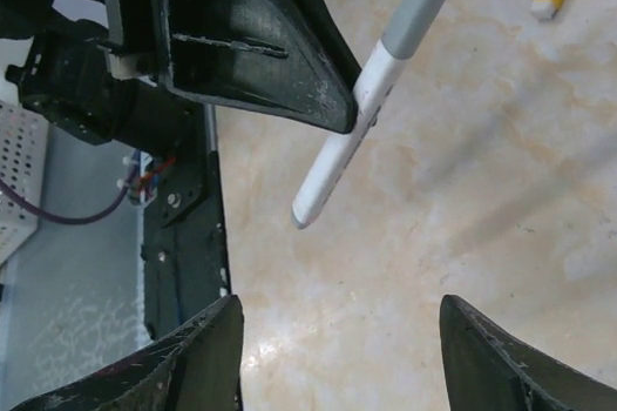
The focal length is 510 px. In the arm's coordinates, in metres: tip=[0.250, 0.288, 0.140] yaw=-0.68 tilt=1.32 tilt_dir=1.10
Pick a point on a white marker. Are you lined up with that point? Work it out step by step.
White marker: at (415, 14)
Going straight down, the gripper lands at: (512, 357)
Error right in the picture ≈ 0.033 m (as if seen from straight overhead; perspective puts the point's pixel left of the landing spot)
Error up in the picture ≈ 0.086 m
Picture right, in the arm's axes = (cos(yaw), sin(yaw)) = (cos(-0.68), sin(-0.68)) = (0.778, -0.629)
Picture up, in the arm's axes = (-sin(yaw), cos(yaw)) = (0.629, 0.778)
Move = error right · picture right + error up · picture up = 0.033 · (0.778, -0.629) + 0.086 · (0.629, 0.778) = (0.080, 0.046) m
New position = tip + move = (0.250, 0.288) + (0.080, 0.046) = (0.330, 0.334) m
Length of the move = √(0.080² + 0.046²) = 0.092 m
Lined up (within 0.02 m)? 0.092 ≥ 0.02, so no
